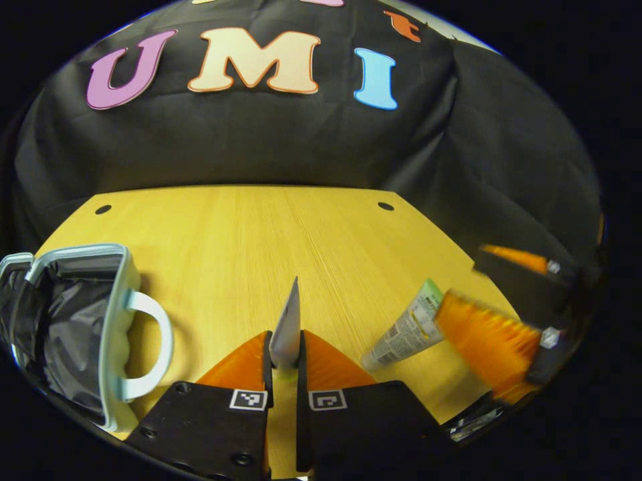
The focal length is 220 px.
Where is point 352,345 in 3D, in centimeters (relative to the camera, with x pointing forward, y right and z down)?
(24.2, 4.5, 15.1)

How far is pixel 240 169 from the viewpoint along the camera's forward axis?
555 mm

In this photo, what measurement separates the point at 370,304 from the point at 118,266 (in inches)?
15.04

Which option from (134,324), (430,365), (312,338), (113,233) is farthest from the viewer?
(113,233)

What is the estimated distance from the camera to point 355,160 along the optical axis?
0.651 meters

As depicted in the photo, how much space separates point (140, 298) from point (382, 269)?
397mm

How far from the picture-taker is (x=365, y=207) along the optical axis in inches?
24.40

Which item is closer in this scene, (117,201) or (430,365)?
(430,365)

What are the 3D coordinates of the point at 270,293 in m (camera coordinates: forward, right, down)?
(0.289, -0.070, 0.086)

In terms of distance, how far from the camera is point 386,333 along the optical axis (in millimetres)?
192

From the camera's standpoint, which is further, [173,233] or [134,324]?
[173,233]

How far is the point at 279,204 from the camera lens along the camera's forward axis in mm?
528

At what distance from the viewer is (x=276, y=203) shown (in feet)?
1.734

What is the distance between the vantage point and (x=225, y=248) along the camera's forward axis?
1.138ft

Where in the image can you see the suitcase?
[61,327]

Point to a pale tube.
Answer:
(287, 321)

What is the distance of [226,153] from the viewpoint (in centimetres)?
50.6

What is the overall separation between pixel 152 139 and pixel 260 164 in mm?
333

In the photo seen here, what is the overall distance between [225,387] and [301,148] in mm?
623
